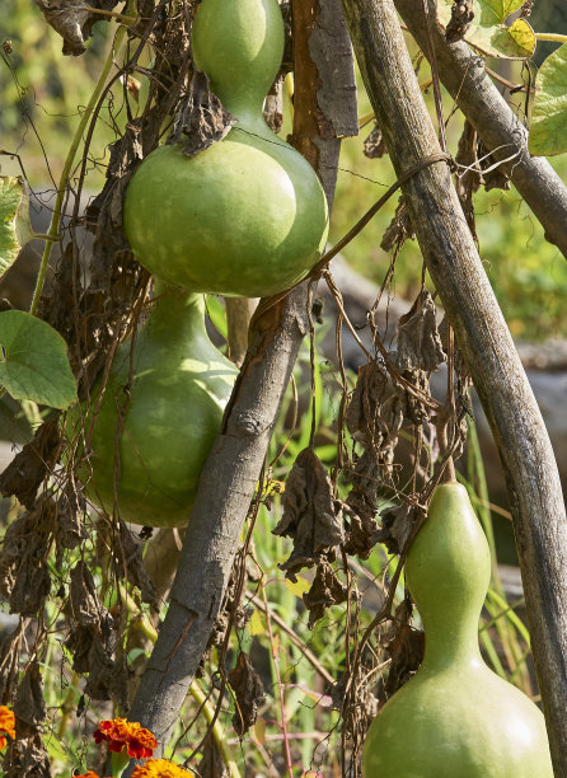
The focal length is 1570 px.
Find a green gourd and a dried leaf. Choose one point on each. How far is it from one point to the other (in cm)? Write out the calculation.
Green gourd: at (454, 669), depth ≈ 137.2 cm
Dried leaf: at (93, 640), depth ≈ 148.4 cm
Difference across the image ≈ 32.9 cm
Depth difference = 148.4 − 137.2 = 11.2 cm
Distance = √(difference across the image² + depth difference²) = √(32.9² + 11.2²) = 34.8 cm
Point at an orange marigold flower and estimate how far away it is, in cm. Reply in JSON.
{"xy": [126, 737], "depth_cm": 135.4}
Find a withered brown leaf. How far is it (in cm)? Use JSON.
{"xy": [309, 514], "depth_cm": 139.3}
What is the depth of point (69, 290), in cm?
146.7
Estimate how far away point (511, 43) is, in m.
1.329
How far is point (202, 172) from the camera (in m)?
1.205
